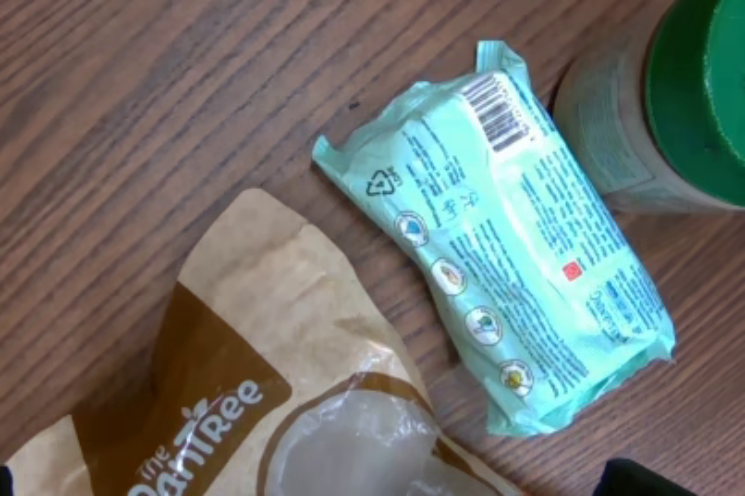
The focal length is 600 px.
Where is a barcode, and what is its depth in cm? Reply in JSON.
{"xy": [505, 128], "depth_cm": 20.1}
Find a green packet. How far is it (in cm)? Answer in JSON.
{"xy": [461, 173], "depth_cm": 19.8}
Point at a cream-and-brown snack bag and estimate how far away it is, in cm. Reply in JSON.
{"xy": [276, 487], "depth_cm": 21.0}
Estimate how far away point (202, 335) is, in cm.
19.6
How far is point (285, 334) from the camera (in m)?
0.196
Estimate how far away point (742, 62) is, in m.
0.139
